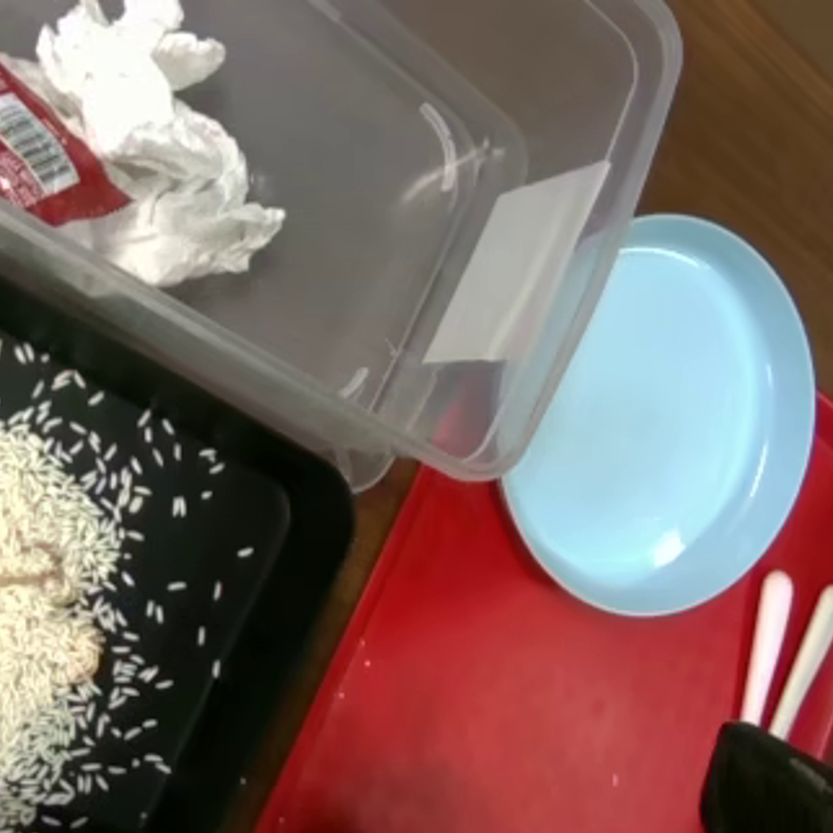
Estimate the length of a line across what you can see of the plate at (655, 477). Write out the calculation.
Real span ≈ 19.1 cm
Edge pixels: (591, 604), (765, 260)
Apparent span = √((765 − 591)² + (604 − 260)²) = 386 px
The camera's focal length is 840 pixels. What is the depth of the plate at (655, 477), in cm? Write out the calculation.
Distance = focal length × real span ÷ apparent span = 840 × 19.1 ÷ 386 = 41.6 cm
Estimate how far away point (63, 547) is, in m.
0.307
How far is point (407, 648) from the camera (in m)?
0.366
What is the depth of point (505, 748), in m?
0.387
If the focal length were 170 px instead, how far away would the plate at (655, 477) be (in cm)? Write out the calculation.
Distance = focal length × real span ÷ apparent span = 170 × 19.1 ÷ 386 = 8.4 cm
